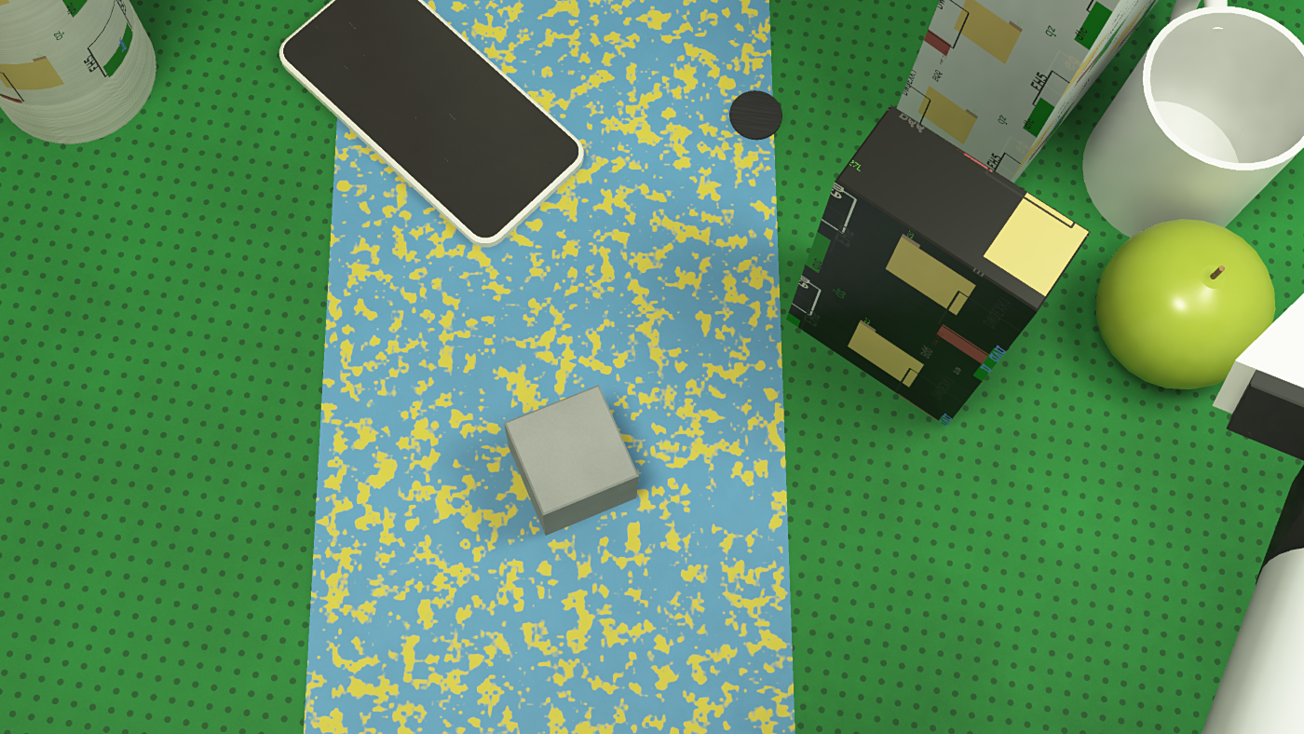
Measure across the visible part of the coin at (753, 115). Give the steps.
Real span ≈ 2.5 cm
Edge pixels: (729, 115), (781, 115)
Span in pixels = 781 - 729 = 52 px
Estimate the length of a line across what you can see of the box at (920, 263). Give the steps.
Real span ≈ 8.7 cm
Edge pixels: (828, 202), (1021, 331)
Span in pixels = √((1021 - 828)² + (331 - 202)²) = 232 px
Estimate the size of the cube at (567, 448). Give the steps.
Real span ≈ 5.3 cm
Edge pixels: (549, 404), (595, 514)
Span in pixels = √((595 - 549)² + (514 - 404)²) = 119 px
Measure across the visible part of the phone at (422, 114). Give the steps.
Real span ≈ 7.0 cm
Edge pixels: (382, 158), (480, 53)
Span in pixels = √((480 - 382)² + (158 - 53)²) = 144 px
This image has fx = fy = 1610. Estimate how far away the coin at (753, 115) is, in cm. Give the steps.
Distance = focal length · real span / span in pixels = 1610 · 2.5 / 52 = 77.4 cm
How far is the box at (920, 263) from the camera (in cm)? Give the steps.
Distance = focal length · real span / span in pixels = 1610 · 8.7 / 232 = 60.4 cm
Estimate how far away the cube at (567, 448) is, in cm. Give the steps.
Distance = focal length · real span / span in pixels = 1610 · 5.3 / 119 = 71.7 cm
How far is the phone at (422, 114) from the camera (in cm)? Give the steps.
Distance = focal length · real span / span in pixels = 1610 · 7.0 / 144 = 78.3 cm
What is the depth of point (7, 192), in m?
0.747
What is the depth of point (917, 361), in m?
0.687
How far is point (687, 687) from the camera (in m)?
0.689
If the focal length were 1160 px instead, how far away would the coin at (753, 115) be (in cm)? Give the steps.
Distance = focal length · real span / span in pixels = 1160 · 2.5 / 52 = 55.8 cm
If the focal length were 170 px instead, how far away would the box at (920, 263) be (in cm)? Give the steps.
Distance = focal length · real span / span in pixels = 170 · 8.7 / 232 = 6.4 cm
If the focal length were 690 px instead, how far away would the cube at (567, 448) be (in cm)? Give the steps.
Distance = focal length · real span / span in pixels = 690 · 5.3 / 119 = 30.7 cm
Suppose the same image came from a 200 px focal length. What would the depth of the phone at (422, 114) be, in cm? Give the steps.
Distance = focal length · real span / span in pixels = 200 · 7.0 / 144 = 9.7 cm
